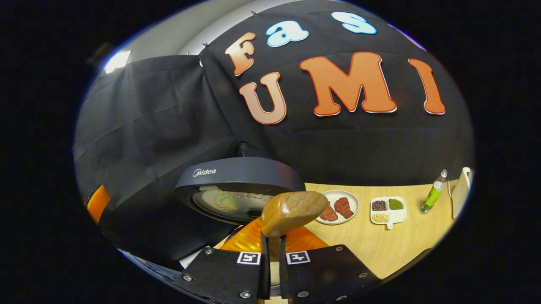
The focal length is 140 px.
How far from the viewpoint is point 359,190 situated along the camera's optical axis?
0.525 m

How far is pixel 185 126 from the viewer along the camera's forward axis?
801mm

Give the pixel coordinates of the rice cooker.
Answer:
(236, 192)

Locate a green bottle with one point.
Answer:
[433,196]

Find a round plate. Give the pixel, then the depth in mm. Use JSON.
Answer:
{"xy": [338, 207], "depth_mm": 460}

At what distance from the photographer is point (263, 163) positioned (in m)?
0.141

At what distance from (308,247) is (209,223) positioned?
0.954m

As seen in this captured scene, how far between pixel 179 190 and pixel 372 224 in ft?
1.817

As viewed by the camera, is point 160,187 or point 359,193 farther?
point 160,187

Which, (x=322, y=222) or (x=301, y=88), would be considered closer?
(x=322, y=222)

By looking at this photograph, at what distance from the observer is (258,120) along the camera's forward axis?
29.72 inches

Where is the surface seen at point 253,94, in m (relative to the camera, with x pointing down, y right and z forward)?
(-0.375, -0.099, 0.672)

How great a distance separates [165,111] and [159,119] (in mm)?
75

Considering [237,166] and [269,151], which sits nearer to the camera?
[237,166]

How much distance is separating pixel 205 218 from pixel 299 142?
2.700 ft

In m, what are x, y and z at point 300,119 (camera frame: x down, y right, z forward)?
(-0.189, 0.138, 0.611)

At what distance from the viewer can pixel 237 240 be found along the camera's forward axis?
0.083 m

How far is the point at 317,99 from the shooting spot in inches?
20.20

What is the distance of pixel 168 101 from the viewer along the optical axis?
2.196 feet

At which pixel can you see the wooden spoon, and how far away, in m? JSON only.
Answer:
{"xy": [293, 212], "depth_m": 0.073}

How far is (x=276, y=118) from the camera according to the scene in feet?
2.232
